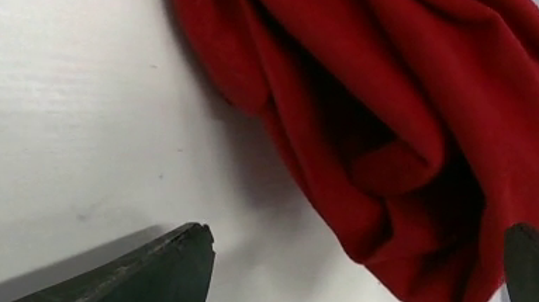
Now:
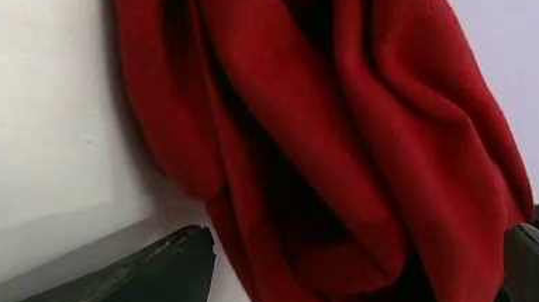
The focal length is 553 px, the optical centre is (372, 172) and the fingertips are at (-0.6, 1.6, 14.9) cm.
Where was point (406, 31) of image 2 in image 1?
out of view
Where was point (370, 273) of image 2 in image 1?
[415, 166]
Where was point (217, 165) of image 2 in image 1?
[261, 78]
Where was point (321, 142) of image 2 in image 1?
[347, 47]
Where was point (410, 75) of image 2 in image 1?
out of view
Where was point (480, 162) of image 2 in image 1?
[516, 57]
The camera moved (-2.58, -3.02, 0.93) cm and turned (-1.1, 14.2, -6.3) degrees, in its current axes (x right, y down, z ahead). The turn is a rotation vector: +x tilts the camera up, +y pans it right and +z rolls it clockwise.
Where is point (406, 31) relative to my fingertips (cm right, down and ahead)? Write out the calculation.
In image 1: out of view, so can't triangulate
Depth by eye ≈ 14.8 cm
Right of the camera = (x - centre x) * depth / focal length = (406 - 372) * 14.8 / 553 = 0.9 cm
Down from the camera = (y - centre y) * depth / focal length = (31 - 172) * 14.8 / 553 = -3.8 cm
Offset = (right, down, depth) - fingertips = (0.9, -3.8, 14.8) - (-0.6, 1.6, 14.9) = (1.5, -5.4, -0.1) cm
Between the fingers? no
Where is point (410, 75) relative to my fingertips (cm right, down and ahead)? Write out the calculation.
In image 1: out of view, so can't triangulate
Depth by eye ≈ 15.2 cm
Right of the camera = (x - centre x) * depth / focal length = (410 - 372) * 15.2 / 553 = 1.0 cm
Down from the camera = (y - centre y) * depth / focal length = (75 - 172) * 15.2 / 553 = -2.7 cm
Offset = (right, down, depth) - fingertips = (1.0, -2.7, 15.2) - (-0.6, 1.6, 14.9) = (1.6, -4.3, 0.3) cm
Between the fingers? no
